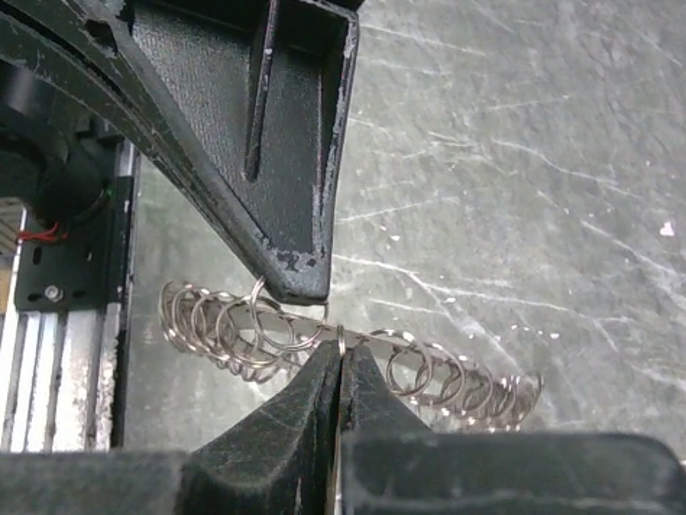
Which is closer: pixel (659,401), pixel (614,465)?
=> Pixel (614,465)
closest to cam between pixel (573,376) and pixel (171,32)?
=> Pixel (171,32)
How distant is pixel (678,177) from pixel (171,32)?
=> 0.461 m
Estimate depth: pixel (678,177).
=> 0.473 m
